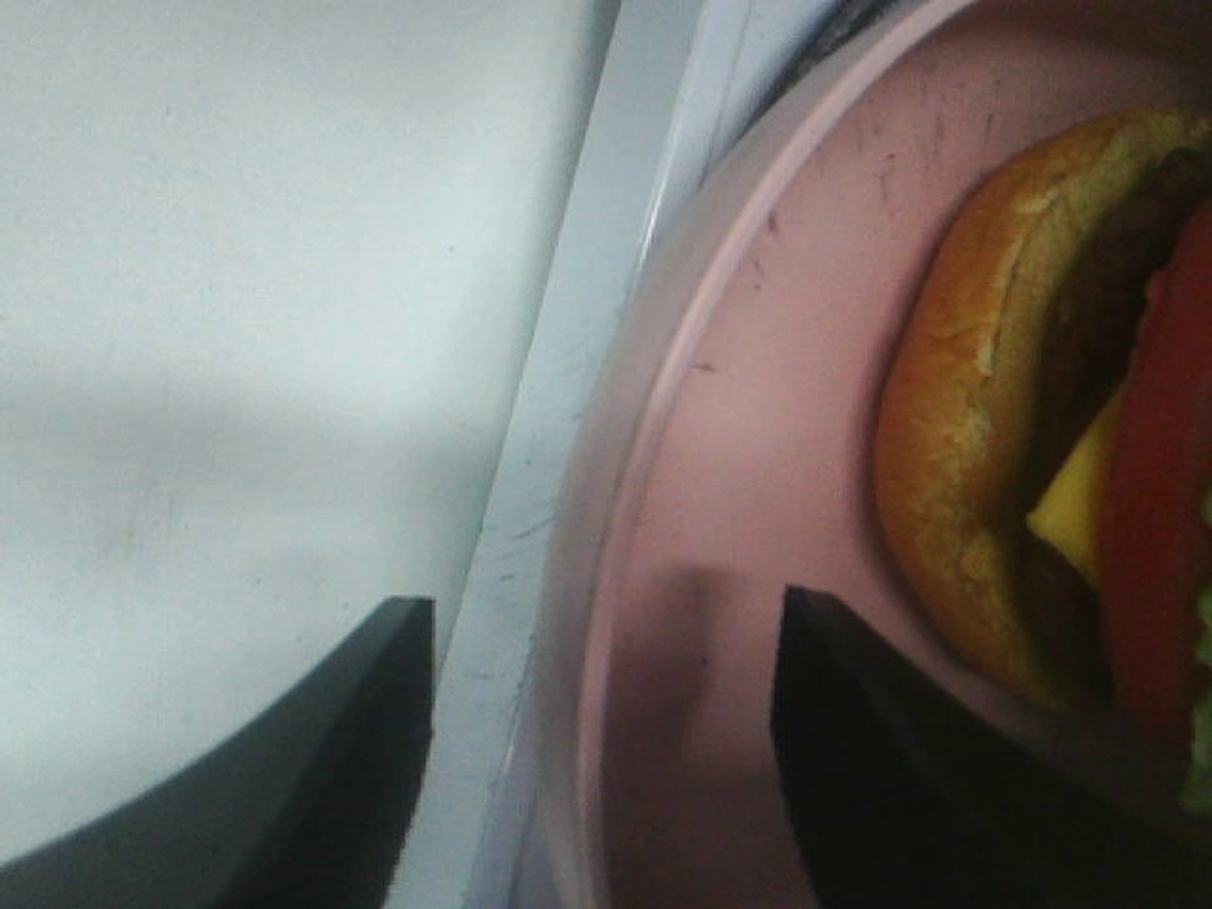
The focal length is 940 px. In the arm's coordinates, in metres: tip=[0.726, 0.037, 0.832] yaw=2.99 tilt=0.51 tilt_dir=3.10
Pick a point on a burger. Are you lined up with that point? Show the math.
Burger: at (1031, 415)
Going straight down, the gripper lands at: (398, 463)
Offset right in the image ≈ 0.084 m
Offset up in the image ≈ 0.020 m
Image right, in the arm's axes = (cos(yaw), sin(yaw)) = (cos(2.99), sin(2.99)) = (-0.989, 0.151)
Image up, in the arm's axes = (-sin(yaw), cos(yaw)) = (-0.151, -0.989)
Move = offset right * image right + offset up * image up = 0.084 * (-0.989, 0.151) + 0.020 * (-0.151, -0.989) = (-0.086, -0.007) m
Goal = tip + move = (0.726, 0.037) + (-0.086, -0.007) = (0.640, 0.030) m
Length of the move = sqrt((-0.086)^2 + (-0.007)^2) = 0.086 m
Lined up (within 0.02 m)? 0.086 >= 0.02, so no
